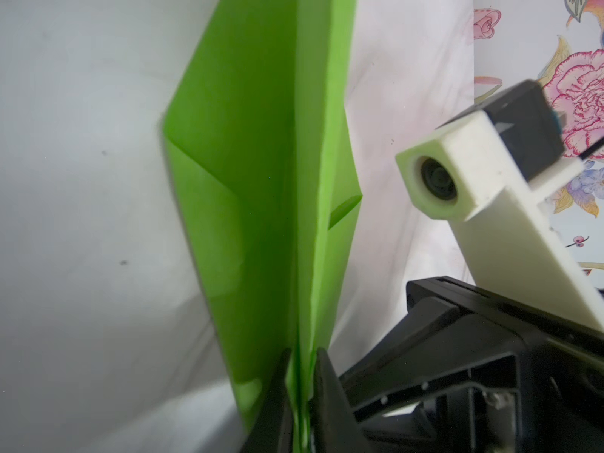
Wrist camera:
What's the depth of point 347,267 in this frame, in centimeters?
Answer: 13.3 centimeters
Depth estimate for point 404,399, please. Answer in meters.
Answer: 0.092 meters
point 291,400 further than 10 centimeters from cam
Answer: no
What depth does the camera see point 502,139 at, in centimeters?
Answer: 8.4 centimeters
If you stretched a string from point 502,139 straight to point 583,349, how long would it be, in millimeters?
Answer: 72 millimeters
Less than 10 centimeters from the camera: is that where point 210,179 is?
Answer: yes
